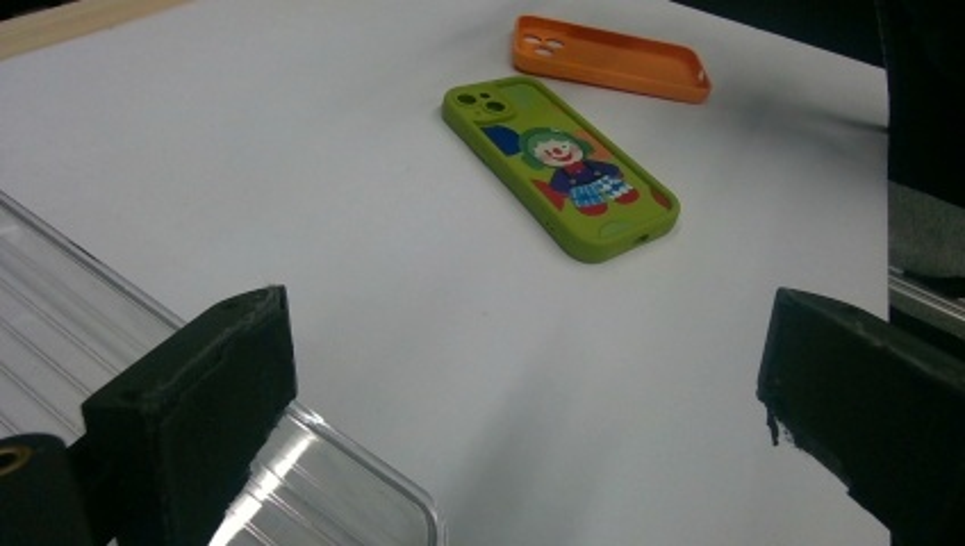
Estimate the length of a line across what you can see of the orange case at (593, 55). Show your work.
Real span ≈ 15.1 cm
Edge pixels: (515, 41), (706, 76)
Apparent span = sqrt((706 - 515)^2 + (76 - 41)^2) = 194 px
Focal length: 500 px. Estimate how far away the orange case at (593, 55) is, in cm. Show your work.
Distance = focal length * real span / apparent span = 500 * 15.1 / 194 = 38.9 cm
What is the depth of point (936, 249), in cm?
137.2
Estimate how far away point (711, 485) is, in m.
0.18
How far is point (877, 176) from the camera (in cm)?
34.3
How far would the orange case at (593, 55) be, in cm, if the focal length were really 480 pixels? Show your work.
Distance = focal length * real span / apparent span = 480 * 15.1 / 194 = 37.4 cm
